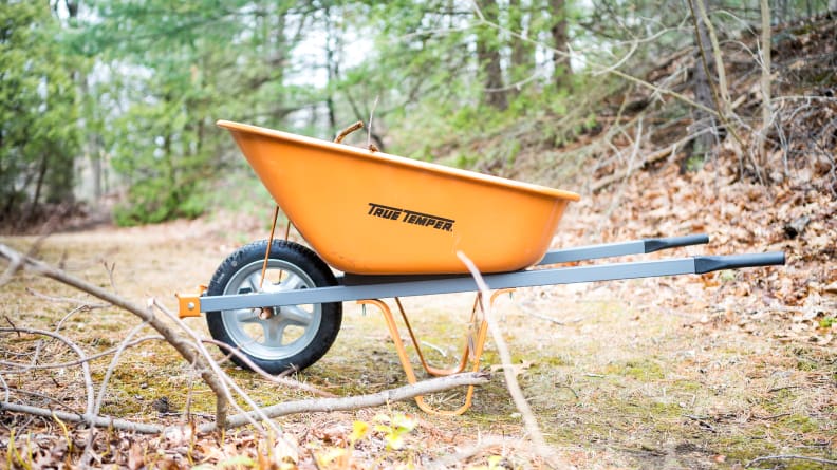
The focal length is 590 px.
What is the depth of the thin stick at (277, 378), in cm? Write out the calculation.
Endpoints: (200, 338), (325, 396)
True span ≈ 37.9 cm
Span in the image = √((325 - 200)² + (396 - 338)²) = 138 px
Distance from the camera = focal length · true span / span in the image = 590 · 37.9 / 138 = 162.0 cm
